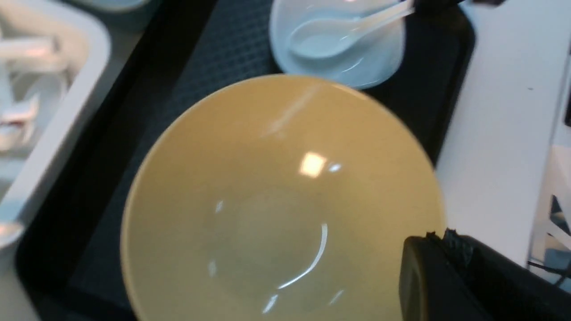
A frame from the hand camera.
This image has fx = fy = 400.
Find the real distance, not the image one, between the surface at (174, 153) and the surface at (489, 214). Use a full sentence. The surface at (174, 153) and the surface at (489, 214) are 29.5 centimetres apart.
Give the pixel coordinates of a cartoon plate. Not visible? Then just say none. none
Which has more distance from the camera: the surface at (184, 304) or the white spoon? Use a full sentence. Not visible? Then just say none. Seen from the camera, of the white spoon and the surface at (184, 304) the further one is the white spoon.
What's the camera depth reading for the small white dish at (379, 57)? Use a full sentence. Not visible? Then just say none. The distance between the lens and the small white dish at (379, 57) is 40.8 centimetres.
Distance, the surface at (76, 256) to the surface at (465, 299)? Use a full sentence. From the surface at (76, 256) to the surface at (465, 299) it is 34.2 centimetres.
